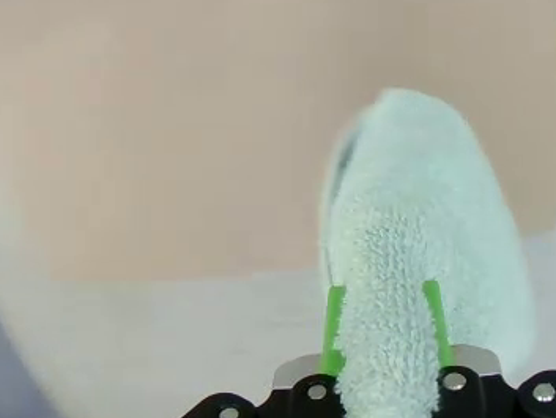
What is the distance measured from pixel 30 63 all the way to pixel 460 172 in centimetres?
46.0

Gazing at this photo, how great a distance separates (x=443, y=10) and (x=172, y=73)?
24.5 centimetres

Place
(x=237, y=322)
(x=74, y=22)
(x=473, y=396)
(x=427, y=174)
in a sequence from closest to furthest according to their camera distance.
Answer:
(x=473, y=396) → (x=427, y=174) → (x=74, y=22) → (x=237, y=322)

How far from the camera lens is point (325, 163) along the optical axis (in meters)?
0.531

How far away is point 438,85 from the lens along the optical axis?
1.573 feet

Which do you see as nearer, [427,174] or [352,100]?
[427,174]

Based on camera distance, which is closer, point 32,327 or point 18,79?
point 18,79

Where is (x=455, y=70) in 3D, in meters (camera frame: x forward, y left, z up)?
(0.471, -0.155, 0.120)

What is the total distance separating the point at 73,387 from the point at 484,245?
7.575ft

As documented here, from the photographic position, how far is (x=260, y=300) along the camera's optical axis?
1.782m

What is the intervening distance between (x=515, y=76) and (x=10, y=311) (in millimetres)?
2031

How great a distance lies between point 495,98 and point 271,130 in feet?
0.676

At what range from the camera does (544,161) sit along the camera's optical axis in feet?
1.651

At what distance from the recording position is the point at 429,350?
0.381 feet

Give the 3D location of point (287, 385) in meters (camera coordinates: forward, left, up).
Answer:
(0.117, -0.002, -0.037)

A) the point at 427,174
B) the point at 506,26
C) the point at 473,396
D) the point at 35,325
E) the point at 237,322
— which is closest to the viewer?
the point at 473,396

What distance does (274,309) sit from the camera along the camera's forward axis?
5.893 feet

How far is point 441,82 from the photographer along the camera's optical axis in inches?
18.79

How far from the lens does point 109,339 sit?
1.980m

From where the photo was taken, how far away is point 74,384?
7.103ft

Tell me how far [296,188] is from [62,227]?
269 mm

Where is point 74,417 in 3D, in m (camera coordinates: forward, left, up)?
(2.299, 0.898, -0.918)

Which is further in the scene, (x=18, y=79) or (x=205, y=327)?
(x=205, y=327)
